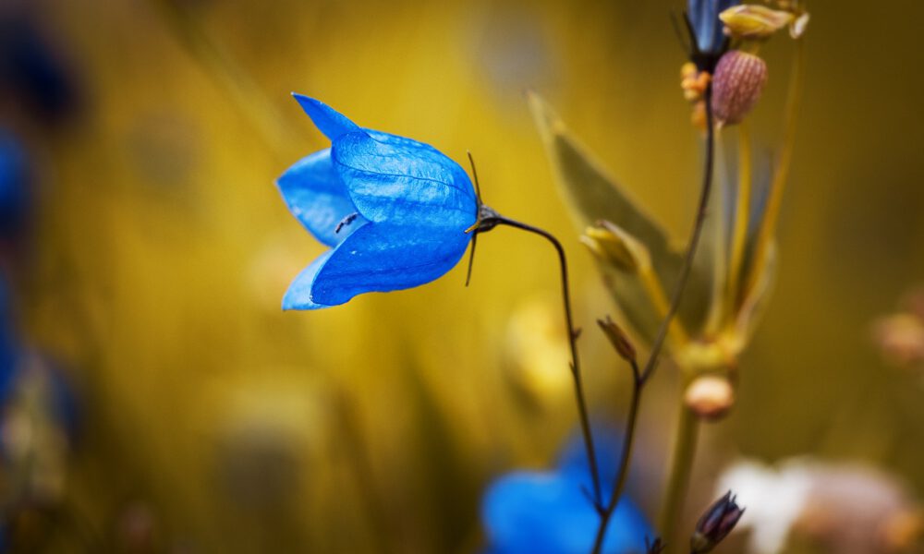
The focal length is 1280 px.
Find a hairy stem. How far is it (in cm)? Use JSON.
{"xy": [779, 172], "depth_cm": 13.3}
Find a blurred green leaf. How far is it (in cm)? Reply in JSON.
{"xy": [629, 218], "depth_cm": 13.7}
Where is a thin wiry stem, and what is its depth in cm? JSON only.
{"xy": [691, 240], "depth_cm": 12.4}
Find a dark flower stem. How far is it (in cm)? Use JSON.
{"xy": [572, 342], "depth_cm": 12.3}
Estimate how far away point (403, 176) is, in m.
0.118
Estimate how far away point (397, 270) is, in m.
0.118
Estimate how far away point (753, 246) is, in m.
0.138
